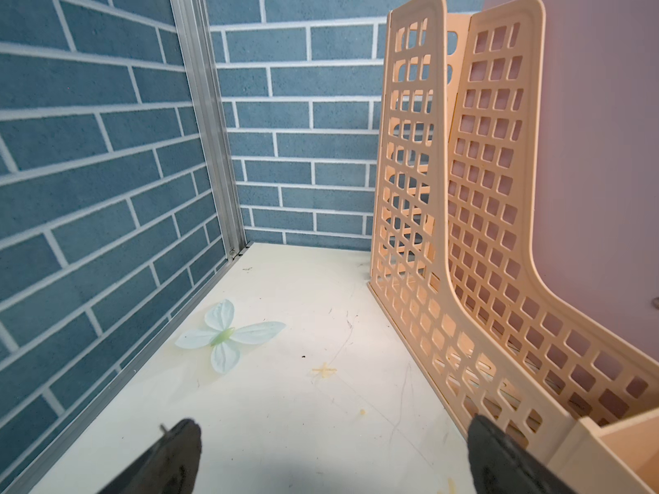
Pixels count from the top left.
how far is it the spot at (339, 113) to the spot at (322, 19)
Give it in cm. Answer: ~10.7 centimeters
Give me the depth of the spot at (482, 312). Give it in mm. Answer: ~290 millimeters
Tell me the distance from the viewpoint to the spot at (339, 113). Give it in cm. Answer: ~43.6 centimeters
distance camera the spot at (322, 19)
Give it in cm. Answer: ~38.3 centimeters
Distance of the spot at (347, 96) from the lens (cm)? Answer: ~42.4 centimeters
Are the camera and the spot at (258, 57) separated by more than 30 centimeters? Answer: yep
